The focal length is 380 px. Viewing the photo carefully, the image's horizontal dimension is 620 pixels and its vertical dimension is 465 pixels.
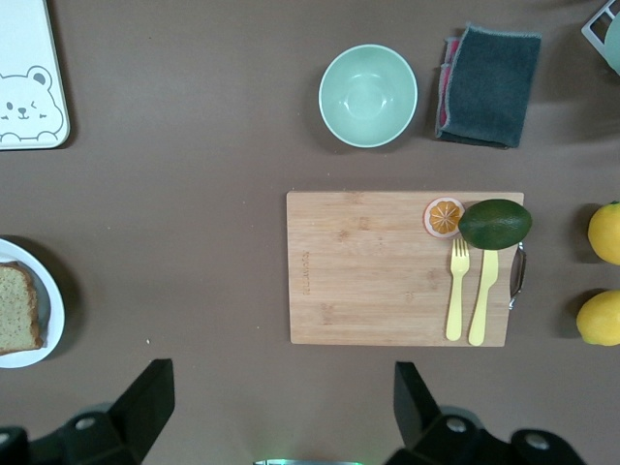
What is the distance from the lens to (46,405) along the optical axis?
26.08 inches

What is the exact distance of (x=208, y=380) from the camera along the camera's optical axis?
630mm

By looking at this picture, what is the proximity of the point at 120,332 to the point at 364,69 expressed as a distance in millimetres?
556

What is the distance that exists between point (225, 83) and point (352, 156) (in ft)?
0.66

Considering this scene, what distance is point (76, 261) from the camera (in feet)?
1.95

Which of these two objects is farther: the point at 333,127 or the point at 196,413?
the point at 196,413

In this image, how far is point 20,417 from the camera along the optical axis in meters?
0.67

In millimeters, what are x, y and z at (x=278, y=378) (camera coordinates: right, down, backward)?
(-56, 240, -622)

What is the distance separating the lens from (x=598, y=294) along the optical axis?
0.56 metres

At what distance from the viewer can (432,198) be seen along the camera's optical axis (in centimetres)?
52.3

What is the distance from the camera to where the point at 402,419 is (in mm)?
134

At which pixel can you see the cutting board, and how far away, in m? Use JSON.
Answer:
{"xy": [387, 266], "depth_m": 0.551}

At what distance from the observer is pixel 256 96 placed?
518 millimetres

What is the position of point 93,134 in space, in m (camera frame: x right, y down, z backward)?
(-0.320, -0.146, -0.543)

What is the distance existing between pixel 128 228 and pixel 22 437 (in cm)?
50.7

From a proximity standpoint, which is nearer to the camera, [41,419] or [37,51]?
[37,51]

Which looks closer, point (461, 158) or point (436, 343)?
point (461, 158)

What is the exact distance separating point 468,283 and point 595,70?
1.065ft
